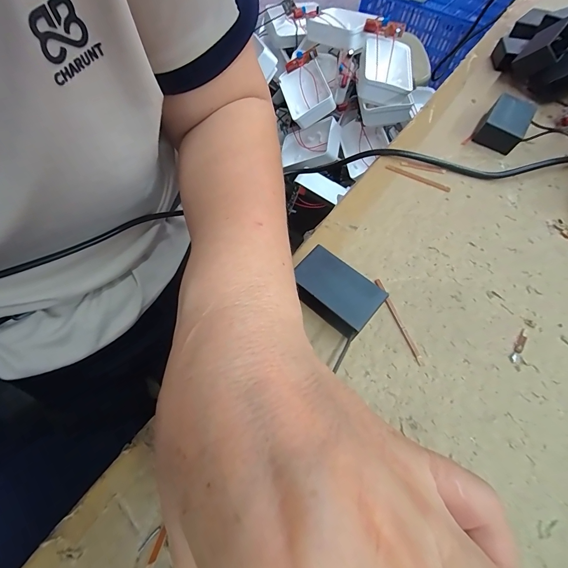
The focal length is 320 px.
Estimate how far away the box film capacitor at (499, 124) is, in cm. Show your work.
Opposite edges: (517, 97), (491, 149)
True size ≈ 4.7 cm
Apparent size = √((517 - 491)² + (149 - 97)²) = 58 px
Depth = focal length · true size / apparent size = 320 · 4.7 / 58 = 25.9 cm
